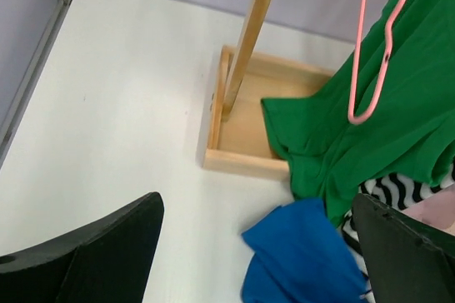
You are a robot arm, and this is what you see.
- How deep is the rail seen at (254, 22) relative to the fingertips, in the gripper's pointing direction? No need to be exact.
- Approximately 28 centimetres.
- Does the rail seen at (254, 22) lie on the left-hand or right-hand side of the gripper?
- My answer: left.
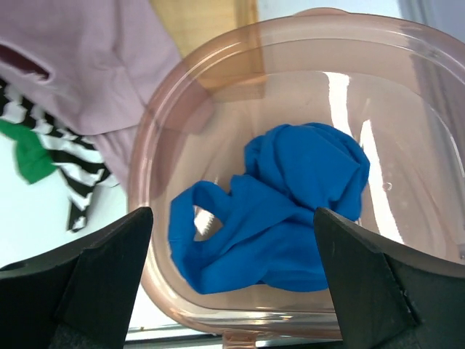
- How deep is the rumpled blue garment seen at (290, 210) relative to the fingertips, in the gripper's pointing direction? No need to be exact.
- Approximately 11 centimetres.
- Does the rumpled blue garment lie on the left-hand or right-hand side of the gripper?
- My answer: right.
